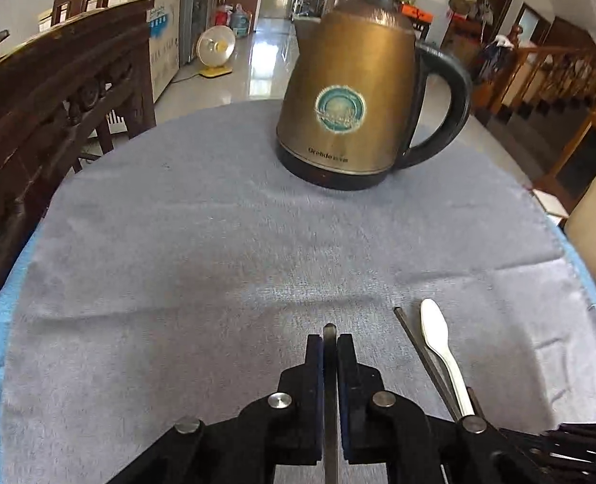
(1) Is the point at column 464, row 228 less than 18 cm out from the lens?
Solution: No.
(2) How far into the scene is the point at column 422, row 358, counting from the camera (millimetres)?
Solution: Approximately 214 mm.
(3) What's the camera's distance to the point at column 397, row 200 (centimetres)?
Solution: Approximately 33.8 cm.
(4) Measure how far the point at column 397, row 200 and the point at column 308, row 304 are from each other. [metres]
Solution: Approximately 0.183 m.
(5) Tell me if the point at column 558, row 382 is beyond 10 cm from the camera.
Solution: Yes.
